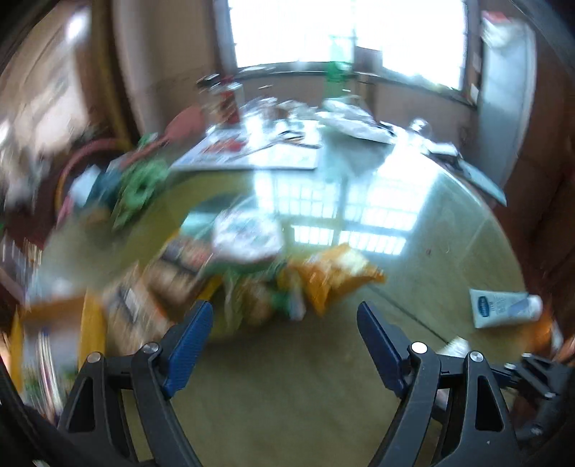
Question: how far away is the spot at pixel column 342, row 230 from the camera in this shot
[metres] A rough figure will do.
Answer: Estimated at 0.28 metres.

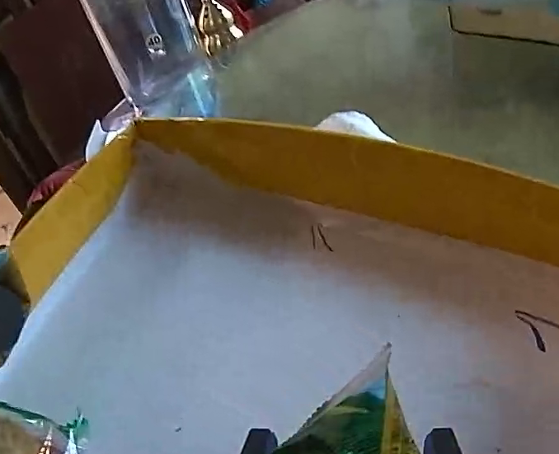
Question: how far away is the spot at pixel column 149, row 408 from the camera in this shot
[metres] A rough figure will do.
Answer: Estimated at 0.17 metres.

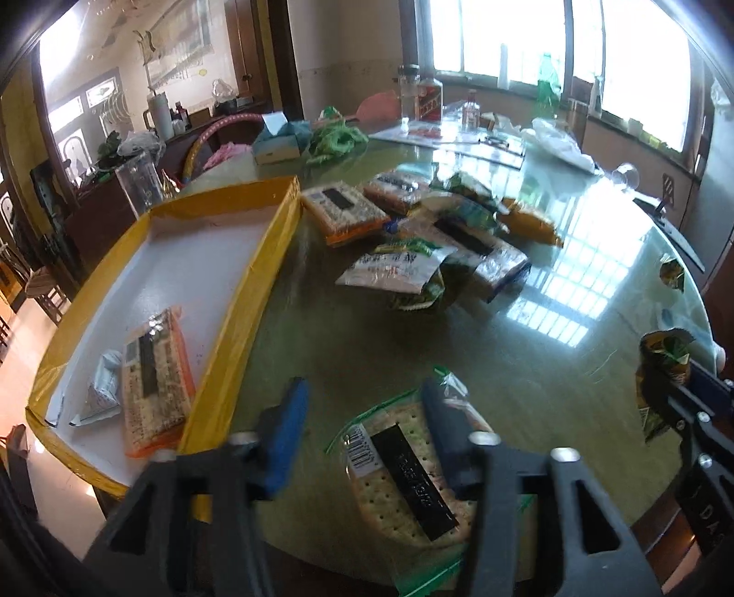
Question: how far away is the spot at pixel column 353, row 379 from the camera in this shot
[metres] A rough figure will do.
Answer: Estimated at 0.19 metres.

